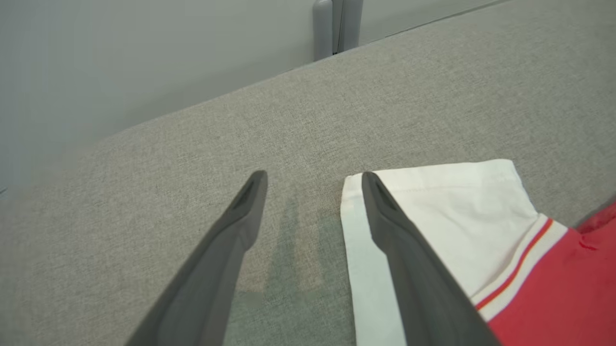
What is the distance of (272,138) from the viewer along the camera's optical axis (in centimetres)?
19.5

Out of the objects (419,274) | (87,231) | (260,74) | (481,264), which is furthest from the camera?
(260,74)

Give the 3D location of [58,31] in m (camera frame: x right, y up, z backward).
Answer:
(-0.348, 0.187, -0.301)

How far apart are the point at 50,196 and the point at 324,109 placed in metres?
0.254

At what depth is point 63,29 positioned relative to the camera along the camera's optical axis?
0.301m

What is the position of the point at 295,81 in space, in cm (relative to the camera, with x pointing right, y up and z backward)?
(-1.2, 8.1, -22.6)

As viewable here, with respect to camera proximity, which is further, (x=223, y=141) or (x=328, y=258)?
(x=223, y=141)

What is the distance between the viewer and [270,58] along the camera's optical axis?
1.636ft

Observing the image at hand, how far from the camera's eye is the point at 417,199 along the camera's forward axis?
0.535ft

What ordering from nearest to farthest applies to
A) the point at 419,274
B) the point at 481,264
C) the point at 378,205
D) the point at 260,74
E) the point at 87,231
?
the point at 419,274 → the point at 378,205 → the point at 481,264 → the point at 87,231 → the point at 260,74

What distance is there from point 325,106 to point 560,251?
19.6 centimetres

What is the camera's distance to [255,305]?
0.489 feet

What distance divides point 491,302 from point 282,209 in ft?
0.476

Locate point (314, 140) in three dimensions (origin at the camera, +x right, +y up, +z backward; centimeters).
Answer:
(0.5, 2.1, -19.0)

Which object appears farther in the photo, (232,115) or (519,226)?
(232,115)

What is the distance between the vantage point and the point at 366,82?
21.3 centimetres

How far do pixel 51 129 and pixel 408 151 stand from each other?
0.629m

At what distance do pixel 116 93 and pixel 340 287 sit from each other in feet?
1.689

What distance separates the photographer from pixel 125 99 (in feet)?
1.455

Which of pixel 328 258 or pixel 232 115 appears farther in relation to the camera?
pixel 232 115

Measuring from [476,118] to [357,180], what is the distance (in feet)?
0.370

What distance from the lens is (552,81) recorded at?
197mm

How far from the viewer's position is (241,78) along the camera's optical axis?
51.4 cm
